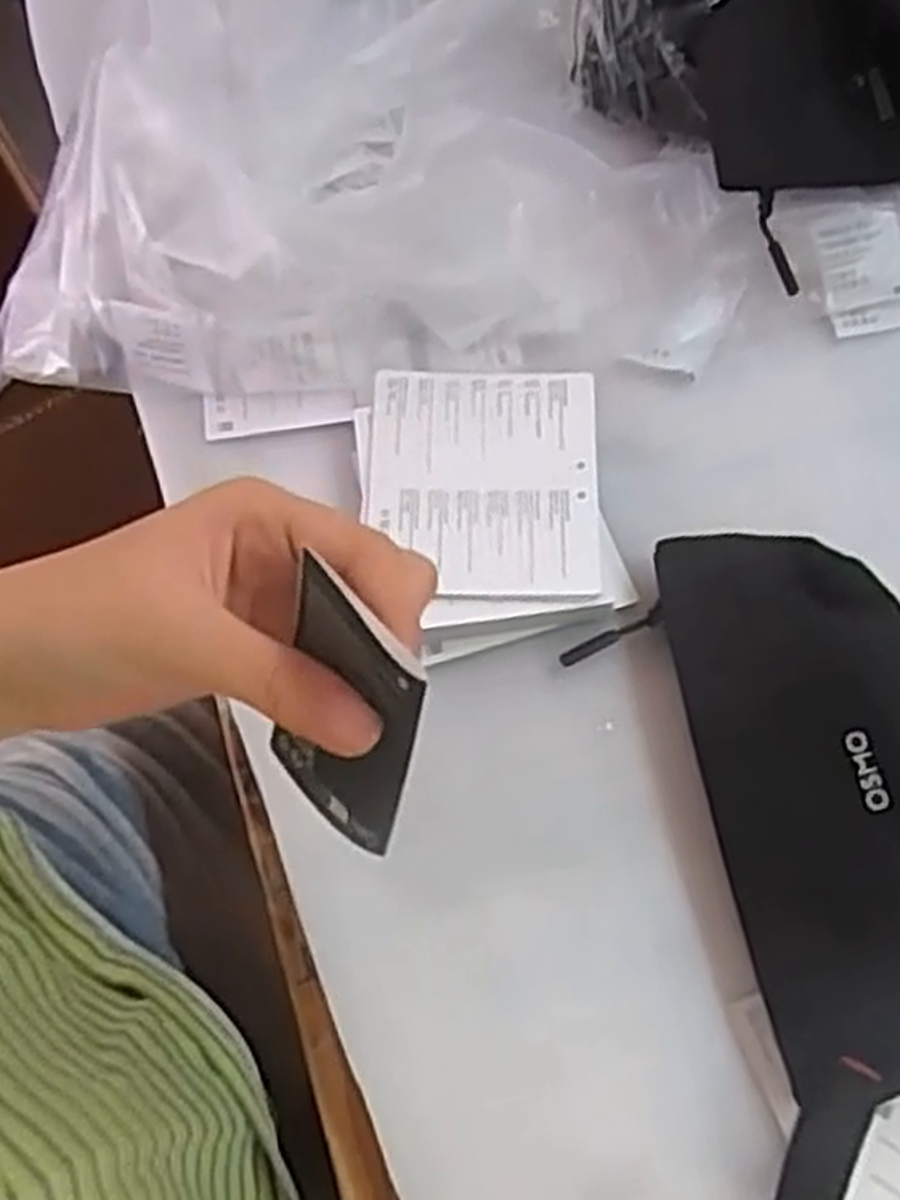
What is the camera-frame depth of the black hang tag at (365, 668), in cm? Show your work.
Edge pixels: (305, 551), (382, 856)
Actual size parallel to the image plane ≈ 8.2 cm
Size in pixels = √((382 − 305)² + (856 − 551)²) = 315 px
Focal length ≈ 1130 px
Depth = focal length × actual size ÷ size in pixels = 1130 × 8.2 ÷ 315 = 29.4 cm
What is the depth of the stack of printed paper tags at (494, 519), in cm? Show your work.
Edge pixels: (450, 372), (450, 662)
Actual size parallel to the image plane ≈ 11.6 cm
Size in pixels = 662 − 372 = 290 px
Depth = focal length × actual size ÷ size in pixels = 1130 × 11.6 ÷ 290 = 45.2 cm
